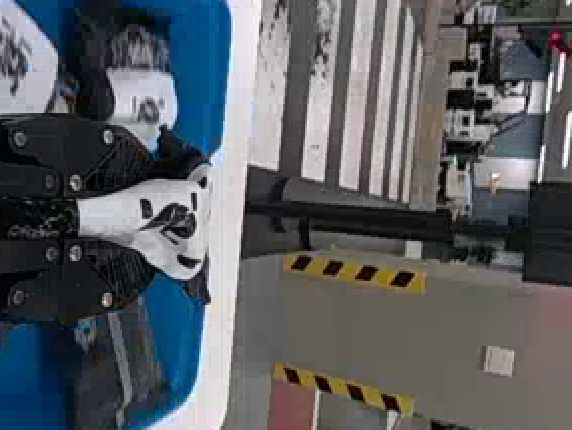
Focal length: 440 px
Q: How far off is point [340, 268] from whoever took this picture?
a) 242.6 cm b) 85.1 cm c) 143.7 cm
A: a)
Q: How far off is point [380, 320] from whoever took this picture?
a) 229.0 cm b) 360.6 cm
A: a)
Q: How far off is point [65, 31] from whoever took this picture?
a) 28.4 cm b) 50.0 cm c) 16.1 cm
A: a)
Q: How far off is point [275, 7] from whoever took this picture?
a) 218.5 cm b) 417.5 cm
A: a)
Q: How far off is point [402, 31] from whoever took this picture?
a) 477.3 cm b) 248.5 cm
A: a)
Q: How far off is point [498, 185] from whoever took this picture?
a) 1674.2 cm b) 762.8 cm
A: b)
